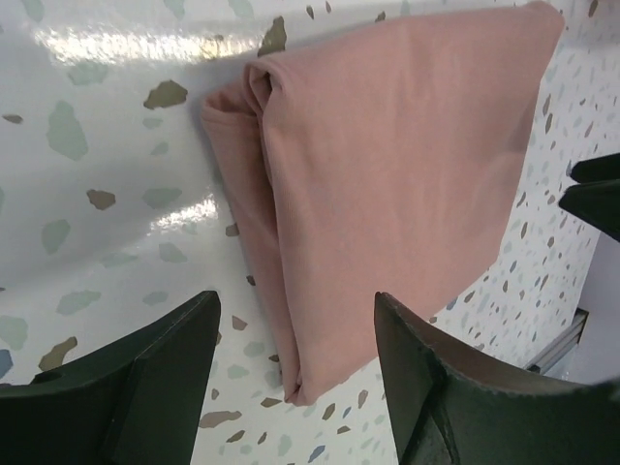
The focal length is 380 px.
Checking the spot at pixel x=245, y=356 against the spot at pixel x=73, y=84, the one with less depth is the spot at pixel x=73, y=84.
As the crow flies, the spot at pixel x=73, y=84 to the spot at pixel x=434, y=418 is sixteen centimetres.
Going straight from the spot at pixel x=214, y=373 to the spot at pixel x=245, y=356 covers two centimetres.
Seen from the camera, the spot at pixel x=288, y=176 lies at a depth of seventeen centimetres.
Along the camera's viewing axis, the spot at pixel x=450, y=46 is twenty-one centimetres out.
